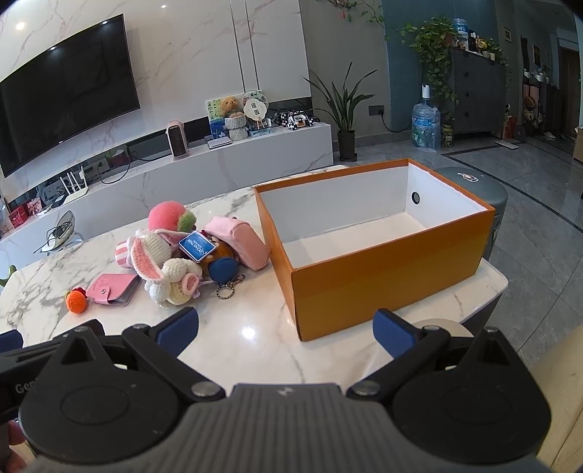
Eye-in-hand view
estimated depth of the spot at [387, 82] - 6.3ft
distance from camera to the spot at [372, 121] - 6.9ft
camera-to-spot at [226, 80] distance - 5.1ft
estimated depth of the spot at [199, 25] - 4.2ft
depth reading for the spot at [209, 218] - 2.0ft
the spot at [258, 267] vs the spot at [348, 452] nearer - The spot at [348, 452]
